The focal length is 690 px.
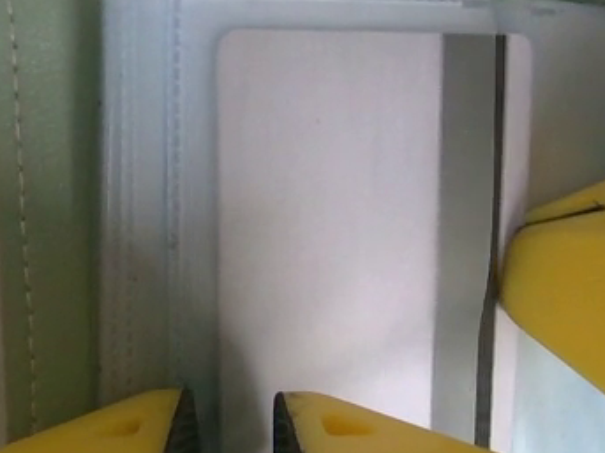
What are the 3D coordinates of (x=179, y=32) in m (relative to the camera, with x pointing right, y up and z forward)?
(-0.015, 0.024, 0.084)

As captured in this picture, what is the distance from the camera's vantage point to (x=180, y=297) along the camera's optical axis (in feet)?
0.298

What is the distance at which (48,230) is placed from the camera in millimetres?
85

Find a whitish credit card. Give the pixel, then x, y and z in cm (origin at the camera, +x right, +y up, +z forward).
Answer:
(339, 242), at (0.5, -0.2, 10.3)

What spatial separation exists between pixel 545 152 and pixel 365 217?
0.043 m

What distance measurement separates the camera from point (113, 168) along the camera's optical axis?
8.3 centimetres

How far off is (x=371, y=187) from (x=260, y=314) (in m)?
0.025

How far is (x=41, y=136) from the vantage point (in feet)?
0.270

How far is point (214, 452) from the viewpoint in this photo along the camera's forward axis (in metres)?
0.099

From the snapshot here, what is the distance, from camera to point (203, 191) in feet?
0.293

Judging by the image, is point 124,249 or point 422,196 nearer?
point 124,249

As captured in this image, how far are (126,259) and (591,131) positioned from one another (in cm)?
9.4

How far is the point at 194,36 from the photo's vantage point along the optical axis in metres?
0.085

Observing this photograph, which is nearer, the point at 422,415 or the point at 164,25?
the point at 164,25

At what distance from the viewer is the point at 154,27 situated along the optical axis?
0.082 m

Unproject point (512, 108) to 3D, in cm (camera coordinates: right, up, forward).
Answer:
(3.5, 2.0, 12.0)

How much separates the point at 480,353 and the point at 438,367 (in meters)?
0.010
